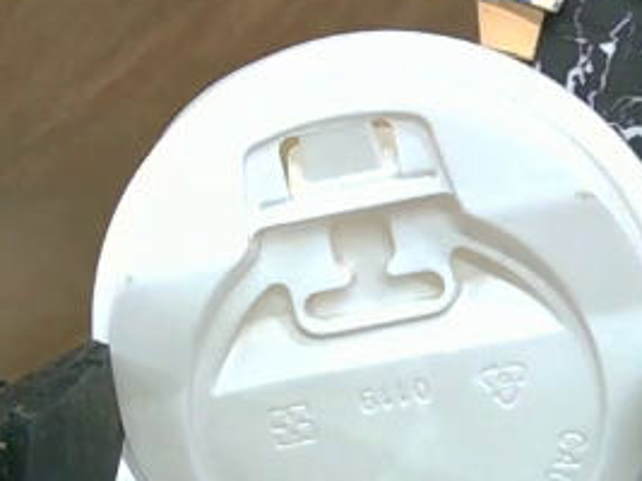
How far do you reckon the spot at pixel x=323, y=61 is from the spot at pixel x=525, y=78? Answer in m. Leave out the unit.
0.026
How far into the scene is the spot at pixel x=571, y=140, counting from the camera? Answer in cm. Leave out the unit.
13.3
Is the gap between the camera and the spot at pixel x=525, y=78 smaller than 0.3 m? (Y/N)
Y
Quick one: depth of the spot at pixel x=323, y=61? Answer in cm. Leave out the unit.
13.3
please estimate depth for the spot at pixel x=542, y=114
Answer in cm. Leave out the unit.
13.3
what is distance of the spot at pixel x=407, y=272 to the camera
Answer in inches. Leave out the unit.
5.4
